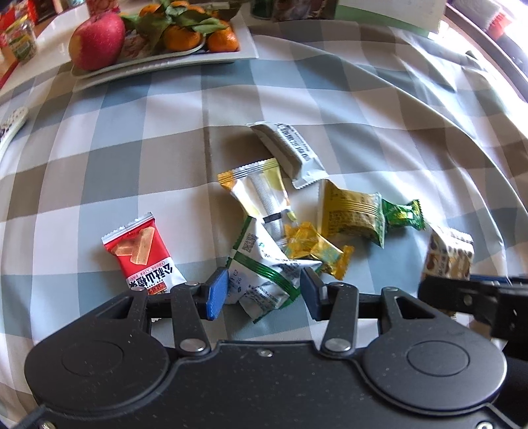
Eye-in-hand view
(1) With only rightward moves allowed in the camera's view, which of the red wafer packet near (140, 250) or the green-and-white packet near (263, 277) should be moved to close the gap between them?
Solution: the red wafer packet
(2) If a box is put right beside the red wafer packet near (140, 250) on its right-hand side in the picture, is it horizontally closer to the green-and-white packet near (263, 277) than the red wafer packet near (140, 250) is?
Solution: yes
(3) Were the photo reflected across its vertical midline, where would the fruit tray near (86, 79) end up, left or right?
Solution: right
(4) On which side should I place a label so it sits over the fruit tray near (86, 79), left or right?
Solution: left
